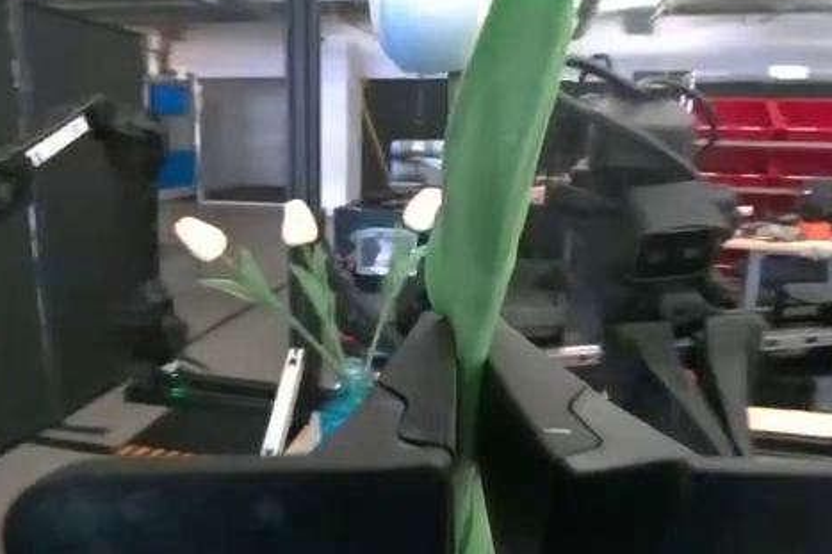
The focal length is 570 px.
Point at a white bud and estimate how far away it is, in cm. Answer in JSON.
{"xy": [419, 202], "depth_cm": 61.0}
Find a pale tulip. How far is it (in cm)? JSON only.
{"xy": [202, 237], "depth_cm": 52.8}
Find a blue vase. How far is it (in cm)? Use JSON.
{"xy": [357, 378], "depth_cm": 64.1}
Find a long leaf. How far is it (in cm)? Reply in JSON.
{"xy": [510, 77], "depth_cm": 8.3}
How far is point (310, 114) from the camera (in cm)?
71.8
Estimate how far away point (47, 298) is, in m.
2.31
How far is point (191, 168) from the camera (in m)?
4.20
